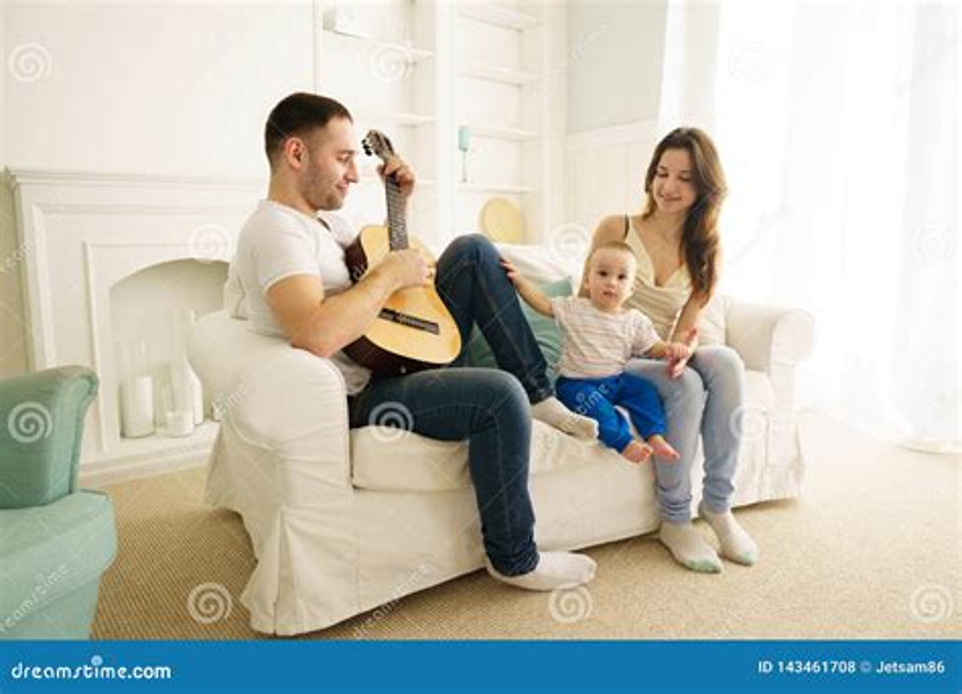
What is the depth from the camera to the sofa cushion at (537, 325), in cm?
195.2
